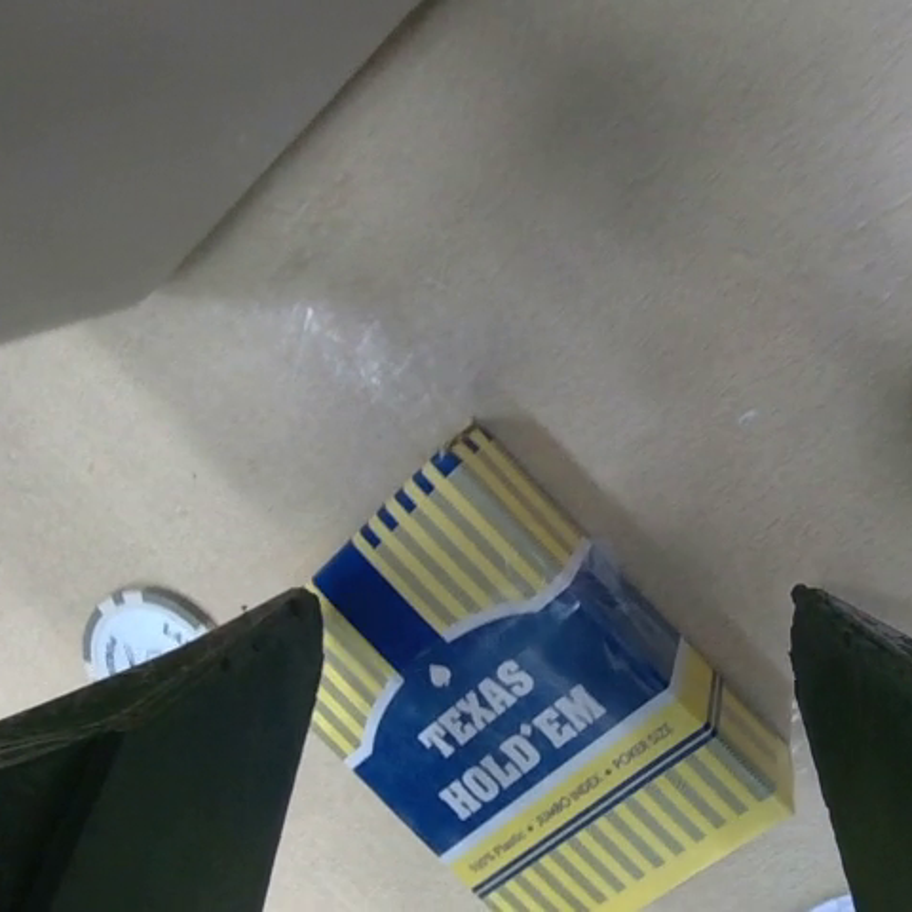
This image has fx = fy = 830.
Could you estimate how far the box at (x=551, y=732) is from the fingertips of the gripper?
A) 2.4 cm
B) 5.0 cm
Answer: A)
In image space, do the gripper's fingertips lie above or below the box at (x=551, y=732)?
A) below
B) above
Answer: B)
